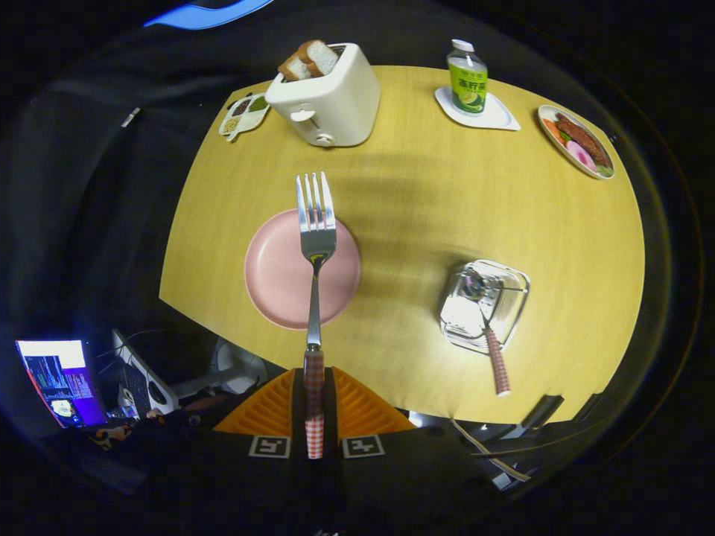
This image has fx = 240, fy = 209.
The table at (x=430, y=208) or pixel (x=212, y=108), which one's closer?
The table at (x=430, y=208)
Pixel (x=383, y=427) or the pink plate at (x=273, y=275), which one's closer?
Pixel (x=383, y=427)
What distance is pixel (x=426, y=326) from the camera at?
32.2 cm
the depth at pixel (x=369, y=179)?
36.8 cm
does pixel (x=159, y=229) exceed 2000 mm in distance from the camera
No
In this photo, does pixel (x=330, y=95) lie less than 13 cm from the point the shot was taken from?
No
